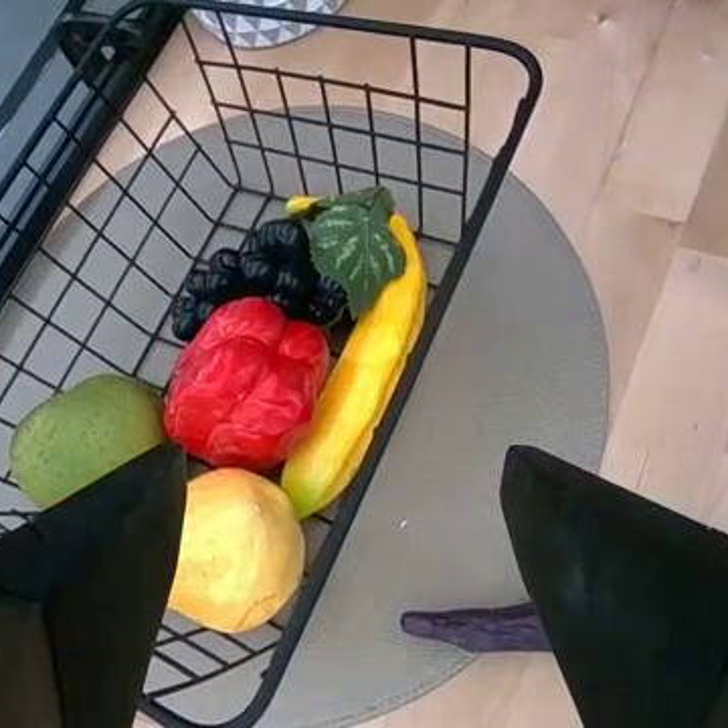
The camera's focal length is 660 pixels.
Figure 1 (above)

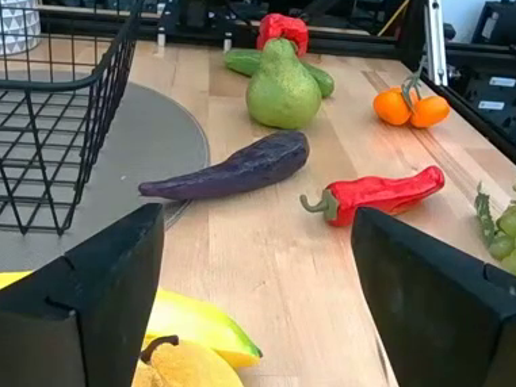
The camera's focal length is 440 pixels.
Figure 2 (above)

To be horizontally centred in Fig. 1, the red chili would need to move right.
